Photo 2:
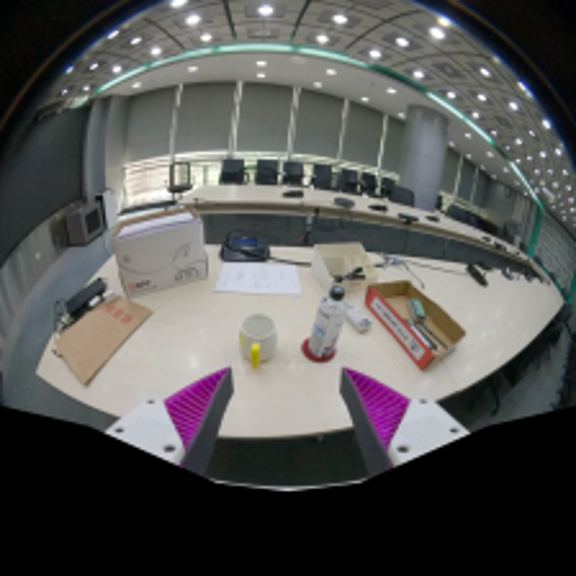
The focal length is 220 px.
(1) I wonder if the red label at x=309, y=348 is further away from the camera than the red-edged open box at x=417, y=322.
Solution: No.
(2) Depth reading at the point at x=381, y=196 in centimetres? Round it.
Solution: 575
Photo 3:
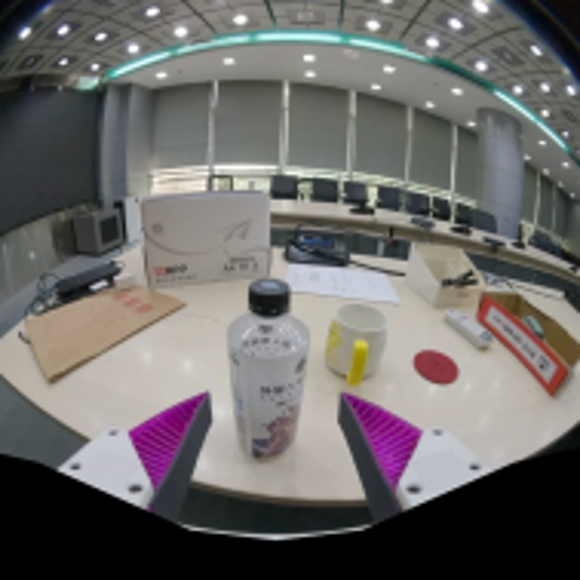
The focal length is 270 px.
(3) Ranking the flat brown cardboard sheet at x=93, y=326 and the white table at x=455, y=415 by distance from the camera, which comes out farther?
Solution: flat brown cardboard sheet
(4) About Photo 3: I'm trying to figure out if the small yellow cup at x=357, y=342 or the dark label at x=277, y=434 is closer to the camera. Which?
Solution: dark label
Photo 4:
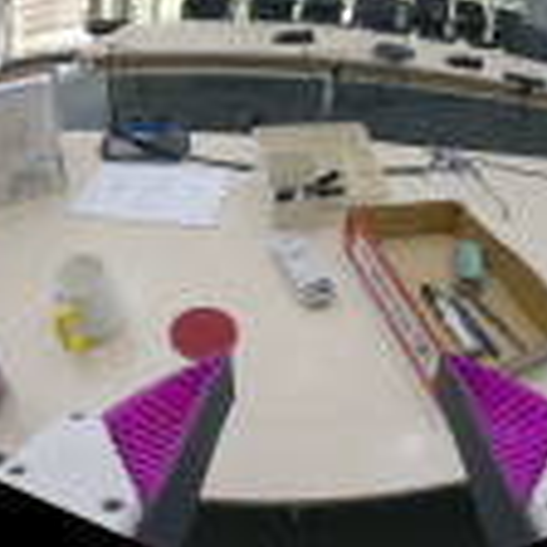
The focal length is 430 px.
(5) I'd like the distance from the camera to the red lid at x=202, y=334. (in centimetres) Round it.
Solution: 55
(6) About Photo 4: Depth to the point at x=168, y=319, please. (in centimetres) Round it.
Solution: 57
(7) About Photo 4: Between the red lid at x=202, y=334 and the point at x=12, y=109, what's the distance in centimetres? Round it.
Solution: 54
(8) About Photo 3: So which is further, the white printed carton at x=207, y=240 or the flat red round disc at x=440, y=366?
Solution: white printed carton
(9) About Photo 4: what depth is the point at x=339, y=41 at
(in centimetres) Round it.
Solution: 207
